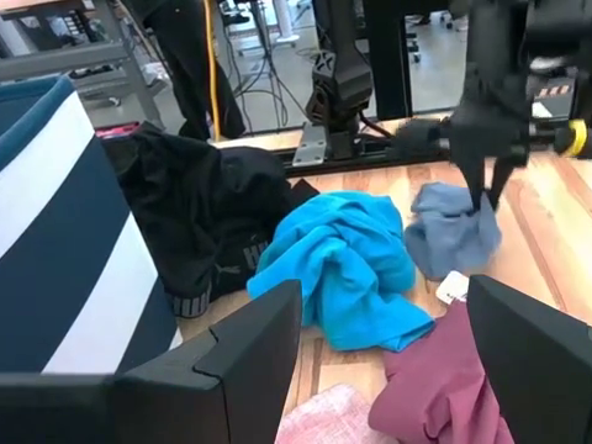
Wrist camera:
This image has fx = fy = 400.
Prompt: If the camera had to dodge the tag at <450, 286>, which way should it dodge, left or right?
Response: Left.

Prompt: Is a left pan the correct fix for the tag at <450, 286> being off-centre?
Response: No.

Prompt: Nudging the grey-blue cloth at <450, 234> so it sits further from the image's vertical centre line means moving it which way, left or right?
Response: Right.

Prompt: If the camera turned toward the grey-blue cloth at <450, 234> and badly overshot, from which edge of the view would the grey-blue cloth at <450, 234> leave, left or right?
Response: Left.

